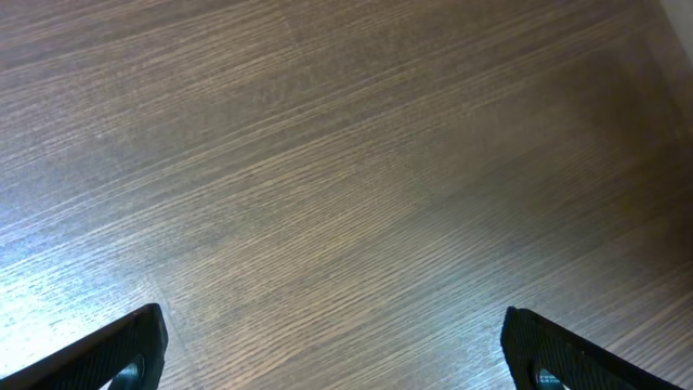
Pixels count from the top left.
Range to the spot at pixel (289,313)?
25.8 cm
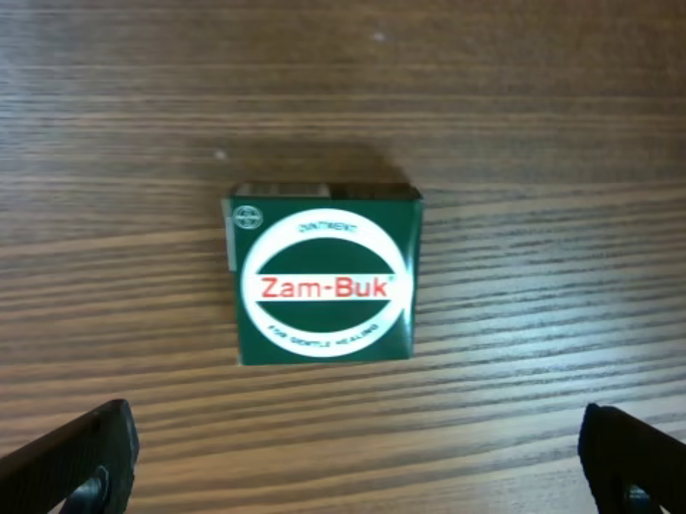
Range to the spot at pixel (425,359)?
20.3 cm
